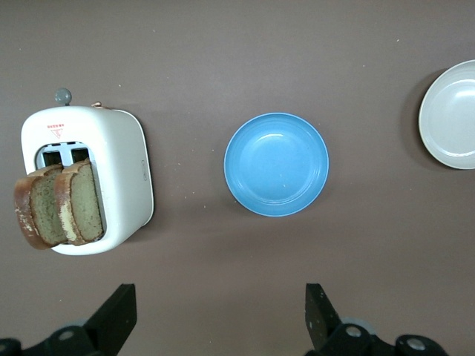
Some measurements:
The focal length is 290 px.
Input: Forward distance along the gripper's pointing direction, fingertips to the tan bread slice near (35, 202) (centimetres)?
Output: 19.3 centimetres.
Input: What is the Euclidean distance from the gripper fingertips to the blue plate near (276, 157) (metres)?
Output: 0.418 metres.
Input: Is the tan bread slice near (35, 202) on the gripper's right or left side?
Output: Left.
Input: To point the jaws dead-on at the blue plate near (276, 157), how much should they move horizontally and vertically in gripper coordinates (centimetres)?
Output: Right by 8.1 centimetres; up by 7.3 centimetres.
